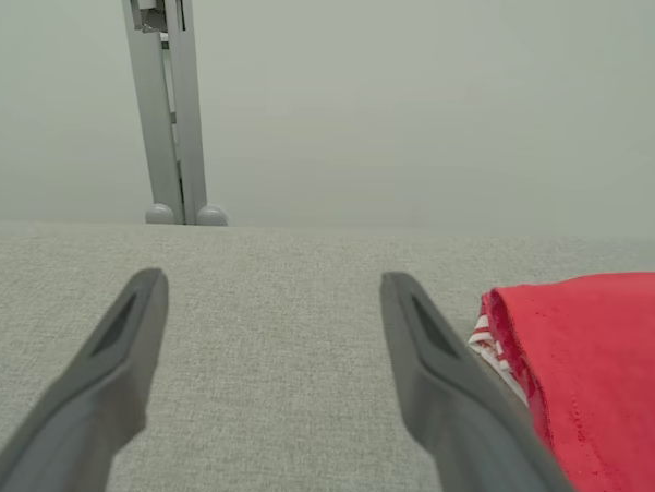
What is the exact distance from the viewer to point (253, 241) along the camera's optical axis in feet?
1.30

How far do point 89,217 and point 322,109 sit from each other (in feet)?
1.16

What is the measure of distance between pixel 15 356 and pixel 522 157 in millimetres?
619

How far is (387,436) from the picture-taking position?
249 mm

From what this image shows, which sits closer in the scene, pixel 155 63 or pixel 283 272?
pixel 283 272

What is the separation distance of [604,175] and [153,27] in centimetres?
58.3

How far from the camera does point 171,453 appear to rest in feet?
0.75

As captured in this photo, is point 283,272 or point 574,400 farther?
point 283,272

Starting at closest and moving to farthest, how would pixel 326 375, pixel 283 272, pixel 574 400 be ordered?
pixel 574 400
pixel 326 375
pixel 283 272

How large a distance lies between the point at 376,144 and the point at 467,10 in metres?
0.18

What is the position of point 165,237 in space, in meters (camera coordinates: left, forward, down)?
(0.122, 0.396, -0.006)

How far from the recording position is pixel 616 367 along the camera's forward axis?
22.4 cm

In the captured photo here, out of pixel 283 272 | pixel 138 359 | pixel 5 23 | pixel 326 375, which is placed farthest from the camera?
pixel 5 23

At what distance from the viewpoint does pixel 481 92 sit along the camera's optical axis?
664 mm

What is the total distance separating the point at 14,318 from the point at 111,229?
0.13m

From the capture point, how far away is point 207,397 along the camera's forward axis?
0.26 metres

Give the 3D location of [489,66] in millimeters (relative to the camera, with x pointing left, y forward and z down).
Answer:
(-185, 650, -208)

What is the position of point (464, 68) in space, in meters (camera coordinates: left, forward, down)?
(-0.157, 0.650, -0.206)

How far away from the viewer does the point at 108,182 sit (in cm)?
70.0

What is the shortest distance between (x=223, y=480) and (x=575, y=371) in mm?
147

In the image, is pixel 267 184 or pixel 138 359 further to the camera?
pixel 267 184

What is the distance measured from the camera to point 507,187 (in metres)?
0.72

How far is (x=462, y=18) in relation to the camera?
622 millimetres
